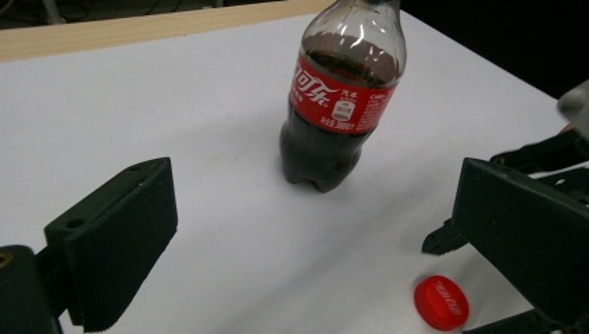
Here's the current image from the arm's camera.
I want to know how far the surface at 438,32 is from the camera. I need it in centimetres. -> Roughly 49.6 cm.
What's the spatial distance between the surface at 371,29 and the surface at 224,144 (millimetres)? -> They're about 138 mm apart.
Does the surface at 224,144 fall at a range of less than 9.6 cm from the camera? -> No.
